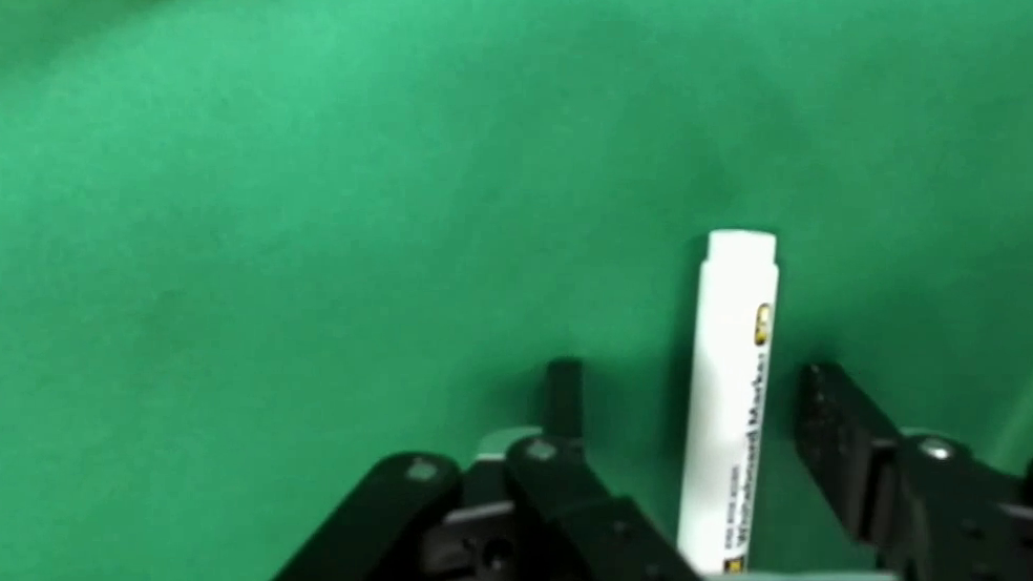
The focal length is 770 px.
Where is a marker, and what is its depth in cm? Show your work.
Location: (730, 400)
Opposite edges: (689, 399), (764, 406)
Apparent span = √((764 - 689)² + (406 - 399)²) = 75 px
Real span ≈ 1.5 cm
Depth = focal length × real span / apparent span = 770 × 1.5 / 75 = 15.4 cm
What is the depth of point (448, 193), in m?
0.15
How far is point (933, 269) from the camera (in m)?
0.16
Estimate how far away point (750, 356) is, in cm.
15.0
